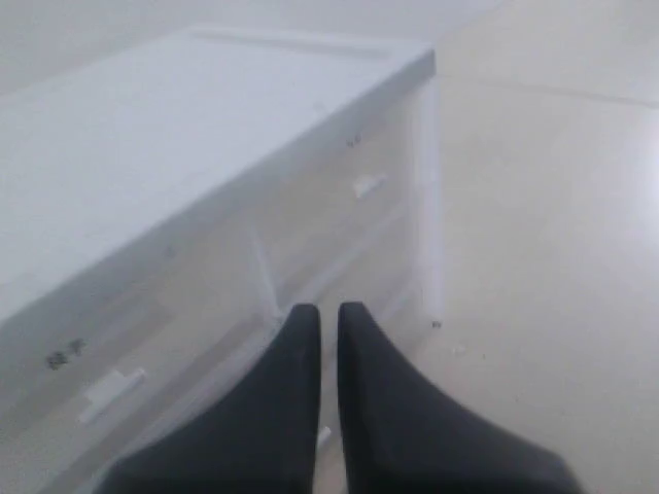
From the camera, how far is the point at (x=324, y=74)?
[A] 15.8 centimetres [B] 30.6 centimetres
[B] 30.6 centimetres

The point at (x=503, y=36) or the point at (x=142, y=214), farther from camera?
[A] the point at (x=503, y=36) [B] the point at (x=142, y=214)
[A] the point at (x=503, y=36)

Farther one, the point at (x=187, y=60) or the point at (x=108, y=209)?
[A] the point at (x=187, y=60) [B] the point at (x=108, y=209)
[A] the point at (x=187, y=60)

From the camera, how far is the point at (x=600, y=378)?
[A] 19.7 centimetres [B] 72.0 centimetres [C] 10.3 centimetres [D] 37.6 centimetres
[D] 37.6 centimetres

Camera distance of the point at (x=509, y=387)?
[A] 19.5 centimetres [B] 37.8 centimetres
[B] 37.8 centimetres

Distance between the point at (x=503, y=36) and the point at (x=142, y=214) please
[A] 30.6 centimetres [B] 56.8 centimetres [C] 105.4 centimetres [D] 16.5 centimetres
[C] 105.4 centimetres

